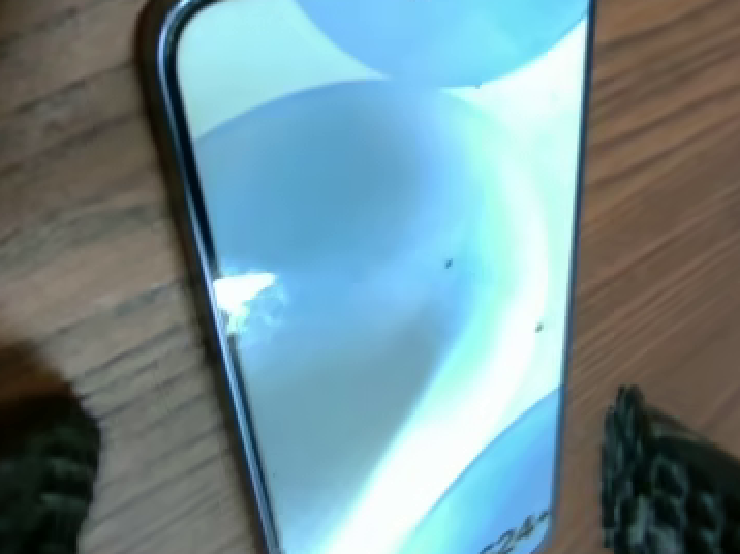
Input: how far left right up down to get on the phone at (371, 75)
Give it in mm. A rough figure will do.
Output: Right: 4mm / up: 45mm.
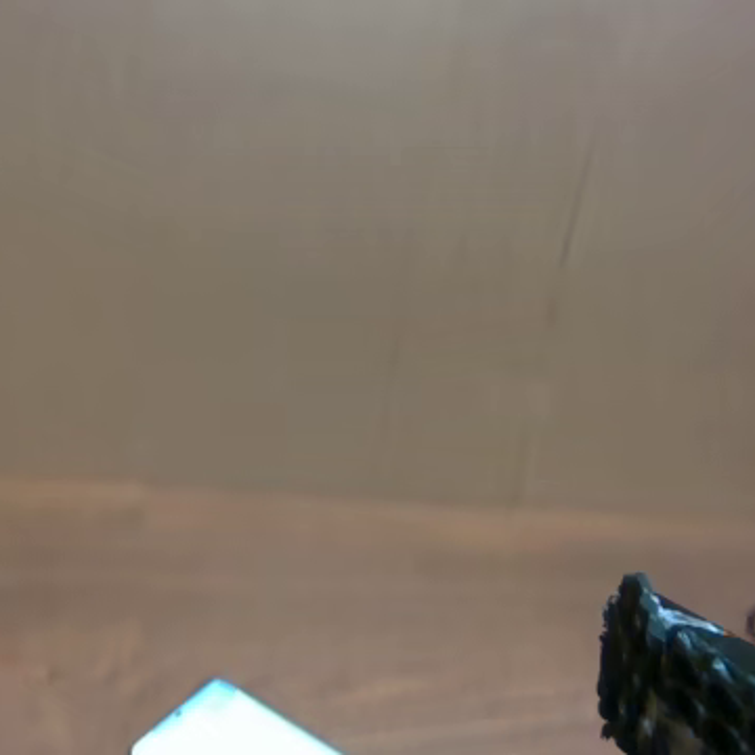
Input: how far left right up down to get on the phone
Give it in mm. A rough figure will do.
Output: Left: 35mm / down: 263mm.
